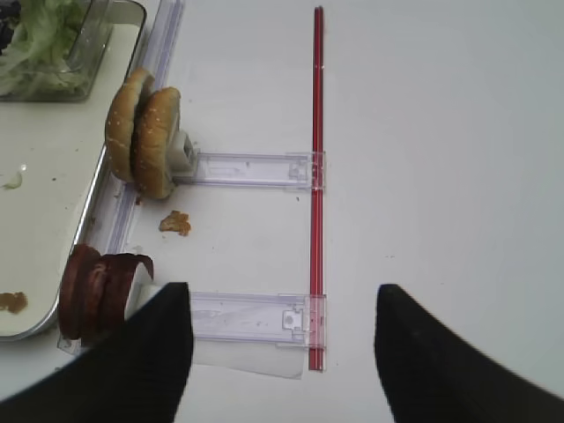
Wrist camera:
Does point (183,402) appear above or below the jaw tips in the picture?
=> below
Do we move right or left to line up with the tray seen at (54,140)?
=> left
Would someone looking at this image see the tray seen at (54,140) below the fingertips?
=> no
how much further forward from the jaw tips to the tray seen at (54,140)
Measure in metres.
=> 0.297 meters
